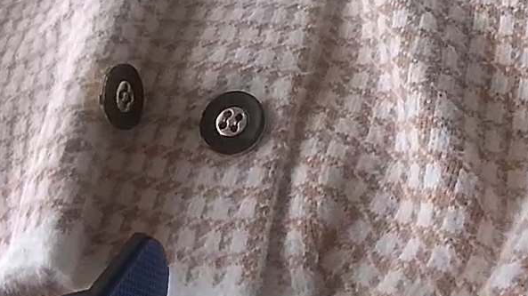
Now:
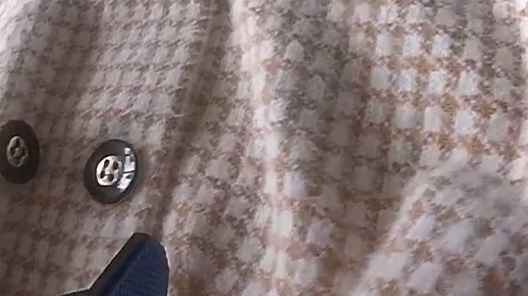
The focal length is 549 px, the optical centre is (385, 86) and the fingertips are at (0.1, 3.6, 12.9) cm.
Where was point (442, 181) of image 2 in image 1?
out of view
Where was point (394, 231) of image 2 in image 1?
out of view
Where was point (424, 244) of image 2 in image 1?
out of view
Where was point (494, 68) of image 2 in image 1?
out of view
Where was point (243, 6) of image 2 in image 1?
out of view
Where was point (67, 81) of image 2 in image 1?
[172, 33]
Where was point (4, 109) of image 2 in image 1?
[110, 52]
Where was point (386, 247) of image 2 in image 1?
out of view
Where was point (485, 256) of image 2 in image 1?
out of view
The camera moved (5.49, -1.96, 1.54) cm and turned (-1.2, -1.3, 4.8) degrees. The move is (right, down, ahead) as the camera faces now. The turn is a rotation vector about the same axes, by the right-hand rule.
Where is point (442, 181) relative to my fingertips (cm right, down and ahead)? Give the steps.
Match in image 1: out of view, so can't triangulate
Depth by eye ≈ 17.0 cm
Right of the camera = (x - centre x) · depth / focal length = (442 - 385) · 17.0 / 549 = 1.8 cm
Down from the camera = (y - centre y) · depth / focal length = (181 - 86) · 17.0 / 549 = 2.9 cm
From the fingertips = (right, down, depth) - fingertips = (1.8, 2.9, 17.0) - (0.1, 3.6, 12.9) = (1.7, -0.7, 4.1) cm
Between the fingers? no
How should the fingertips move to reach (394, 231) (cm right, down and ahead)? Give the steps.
Match in image 1: out of view, so can't triangulate
Depth by eye ≈ 16.0 cm
Right of the camera = (x - centre x) · depth / focal length = (394 - 385) · 16.0 / 549 = 0.3 cm
Down from the camera = (y - centre y) · depth / focal length = (231 - 86) · 16.0 / 549 = 4.2 cm
From the fingertips = (right, down, depth) - fingertips = (0.3, 4.2, 16.0) - (0.1, 3.6, 12.9) = (0.2, 0.6, 3.1) cm
Between the fingers? no
